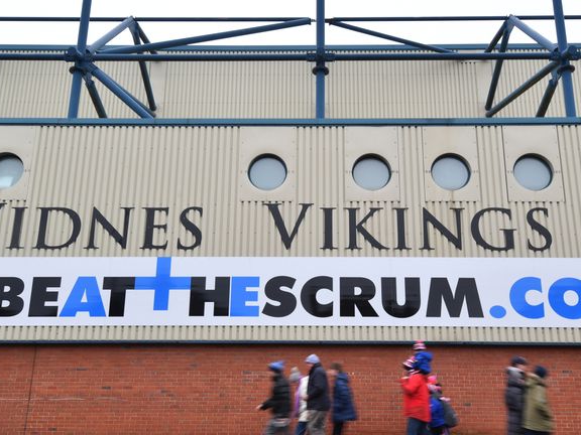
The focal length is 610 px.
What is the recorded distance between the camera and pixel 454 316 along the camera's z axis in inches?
452

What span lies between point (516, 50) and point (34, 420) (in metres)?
19.5

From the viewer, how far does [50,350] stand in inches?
464

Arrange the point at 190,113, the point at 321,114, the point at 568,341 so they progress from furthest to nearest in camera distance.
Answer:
the point at 190,113
the point at 321,114
the point at 568,341

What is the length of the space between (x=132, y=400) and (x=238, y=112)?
11752 millimetres

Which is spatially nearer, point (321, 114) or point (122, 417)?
point (122, 417)

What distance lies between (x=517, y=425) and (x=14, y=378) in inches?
352

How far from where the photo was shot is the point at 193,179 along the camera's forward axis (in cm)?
1270

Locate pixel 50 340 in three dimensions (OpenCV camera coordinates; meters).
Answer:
(-4.50, 2.33, 11.73)

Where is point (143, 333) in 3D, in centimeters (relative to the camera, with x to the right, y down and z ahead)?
(-277, 220, 1172)

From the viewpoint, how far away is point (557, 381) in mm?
11172

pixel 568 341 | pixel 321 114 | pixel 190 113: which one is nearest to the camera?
pixel 568 341

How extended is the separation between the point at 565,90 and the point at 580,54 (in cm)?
113

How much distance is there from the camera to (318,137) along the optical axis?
12.9 meters

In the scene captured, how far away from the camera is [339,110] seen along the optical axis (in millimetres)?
20576

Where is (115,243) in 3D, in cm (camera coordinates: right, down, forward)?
(-346, 51, 1230)

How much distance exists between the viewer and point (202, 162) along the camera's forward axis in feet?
42.1

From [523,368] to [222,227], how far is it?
626 cm

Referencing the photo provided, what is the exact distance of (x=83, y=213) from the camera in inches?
493

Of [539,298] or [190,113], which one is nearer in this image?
[539,298]

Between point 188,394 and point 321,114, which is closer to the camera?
point 188,394

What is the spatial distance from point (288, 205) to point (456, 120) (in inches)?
156

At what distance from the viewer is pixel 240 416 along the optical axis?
37.1 feet
